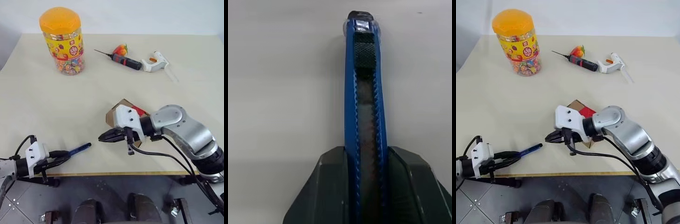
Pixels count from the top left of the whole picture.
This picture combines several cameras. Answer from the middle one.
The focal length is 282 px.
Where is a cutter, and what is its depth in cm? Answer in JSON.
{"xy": [365, 108], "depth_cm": 10.0}
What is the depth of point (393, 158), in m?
0.086
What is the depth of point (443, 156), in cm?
10.4
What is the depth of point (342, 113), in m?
0.111
